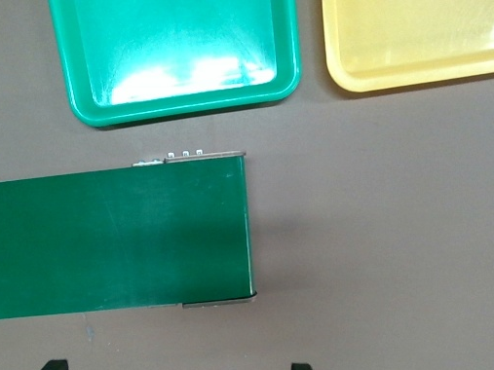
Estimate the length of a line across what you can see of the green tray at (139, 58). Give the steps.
Physical span ≈ 25.4 cm
Edge pixels: (61, 63), (299, 63)
Span in the image = 299 − 61 = 238 px
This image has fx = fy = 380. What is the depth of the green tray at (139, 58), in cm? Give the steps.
Distance from the camera = focal length × physical span / span in the image = 380 × 25.4 / 238 = 40.6 cm
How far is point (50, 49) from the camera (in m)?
0.419
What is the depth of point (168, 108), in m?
0.411
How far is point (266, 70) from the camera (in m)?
0.421
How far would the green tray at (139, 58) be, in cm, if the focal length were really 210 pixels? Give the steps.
Distance from the camera = focal length × physical span / span in the image = 210 × 25.4 / 238 = 22.4 cm
